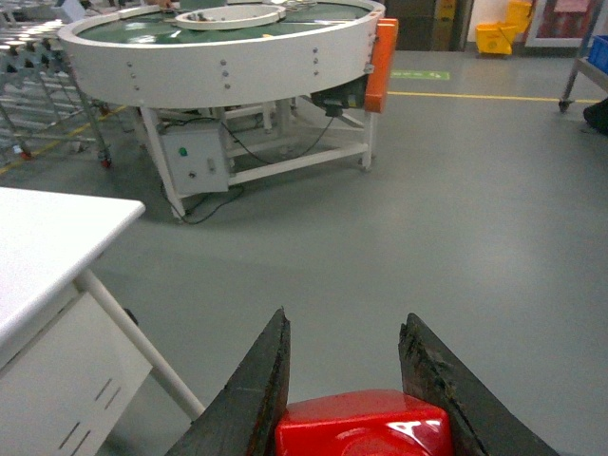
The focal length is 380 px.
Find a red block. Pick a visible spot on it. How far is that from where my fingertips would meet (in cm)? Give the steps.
Where the fingertips would meet: pixel (343, 323), depth ≈ 10.1 cm
Red block: pixel (372, 422), depth ≈ 6.7 cm
Forward = object depth − fingertip depth = 6.7 − 10.1 = -3.4 cm
Right of the fingertips ≈ 0.2 cm
Down from the fingertips ≈ 1.0 cm
Total distance = √(forward² + right² + down²) = √((-3.4)² + 0.2² + 1.0²) = 3.5 cm
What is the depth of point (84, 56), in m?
1.606
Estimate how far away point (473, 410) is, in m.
0.066
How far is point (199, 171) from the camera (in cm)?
181.0
